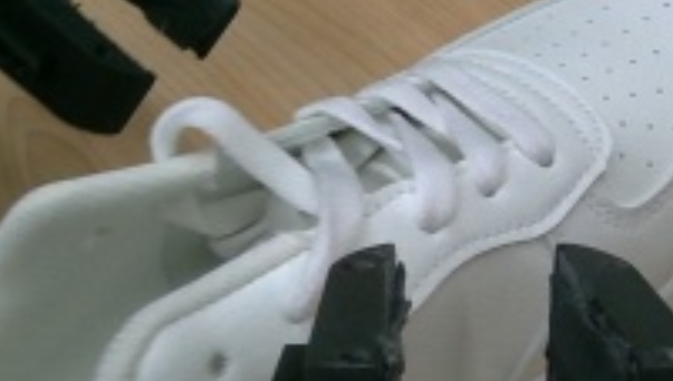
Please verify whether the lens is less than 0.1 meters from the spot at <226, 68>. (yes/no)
No.
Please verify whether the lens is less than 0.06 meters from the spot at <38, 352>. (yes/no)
No.
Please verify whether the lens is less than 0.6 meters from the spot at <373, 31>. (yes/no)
Yes.
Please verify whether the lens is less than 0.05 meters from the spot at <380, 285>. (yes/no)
No.
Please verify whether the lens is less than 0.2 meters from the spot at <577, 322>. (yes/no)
Yes.
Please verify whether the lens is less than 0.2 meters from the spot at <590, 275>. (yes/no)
Yes.
